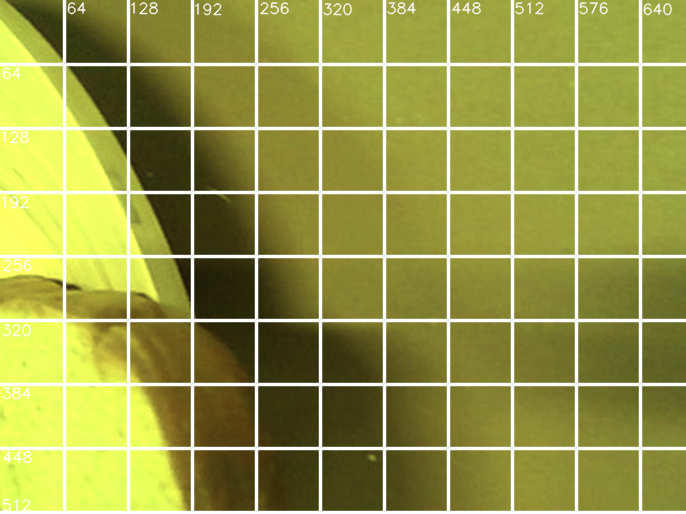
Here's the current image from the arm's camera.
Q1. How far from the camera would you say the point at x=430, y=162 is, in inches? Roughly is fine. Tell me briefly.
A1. 7 inches, roughly.

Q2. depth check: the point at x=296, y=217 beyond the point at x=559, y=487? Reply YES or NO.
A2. YES

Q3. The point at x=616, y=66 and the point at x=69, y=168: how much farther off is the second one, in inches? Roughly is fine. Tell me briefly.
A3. 2 inches, approximately.

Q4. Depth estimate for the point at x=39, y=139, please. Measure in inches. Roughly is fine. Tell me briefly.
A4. Estimated at 8 inches.

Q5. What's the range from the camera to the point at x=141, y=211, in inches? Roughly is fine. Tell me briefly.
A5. Approximately 7 inches.

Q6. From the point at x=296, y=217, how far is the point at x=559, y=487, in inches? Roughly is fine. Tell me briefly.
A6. They're about 4 inches apart.

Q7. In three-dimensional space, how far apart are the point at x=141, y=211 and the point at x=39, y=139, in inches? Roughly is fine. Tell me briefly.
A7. The distance is about 2 inches.

